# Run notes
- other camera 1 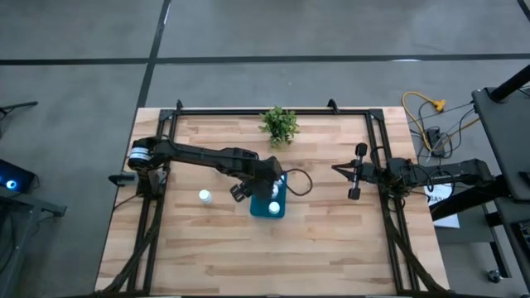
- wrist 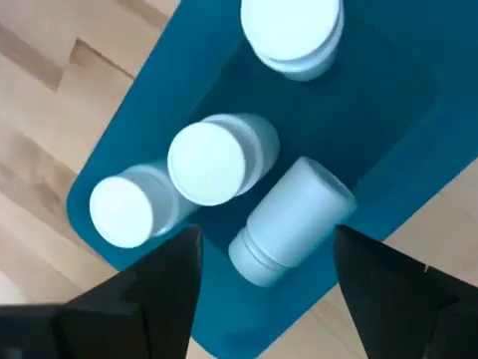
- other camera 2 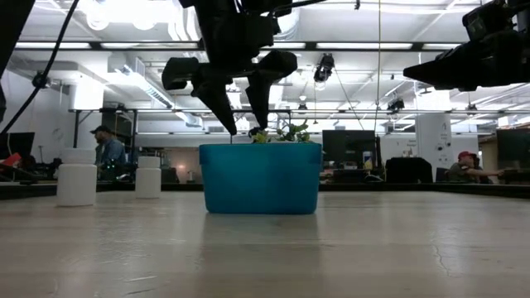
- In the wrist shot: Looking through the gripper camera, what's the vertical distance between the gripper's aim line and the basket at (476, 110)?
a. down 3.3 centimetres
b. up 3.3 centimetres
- b.
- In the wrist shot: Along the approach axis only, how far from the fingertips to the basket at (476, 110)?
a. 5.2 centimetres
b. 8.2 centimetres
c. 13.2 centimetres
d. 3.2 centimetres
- b.
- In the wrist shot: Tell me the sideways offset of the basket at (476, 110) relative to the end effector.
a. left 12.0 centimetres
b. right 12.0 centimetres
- b.
